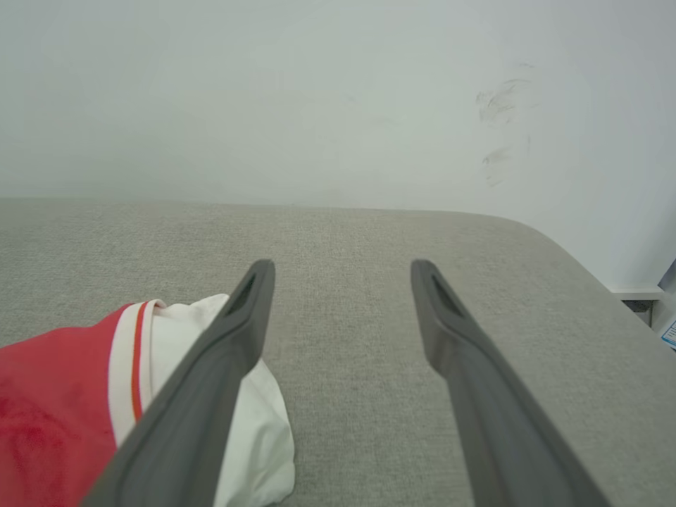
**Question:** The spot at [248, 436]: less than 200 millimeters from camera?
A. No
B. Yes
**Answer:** B

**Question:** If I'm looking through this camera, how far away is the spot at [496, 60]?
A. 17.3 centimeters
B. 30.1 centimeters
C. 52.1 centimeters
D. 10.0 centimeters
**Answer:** C

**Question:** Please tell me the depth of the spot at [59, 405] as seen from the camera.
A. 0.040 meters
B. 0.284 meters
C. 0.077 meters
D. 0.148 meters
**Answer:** D

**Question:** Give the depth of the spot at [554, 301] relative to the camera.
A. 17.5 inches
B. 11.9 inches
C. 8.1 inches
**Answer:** B

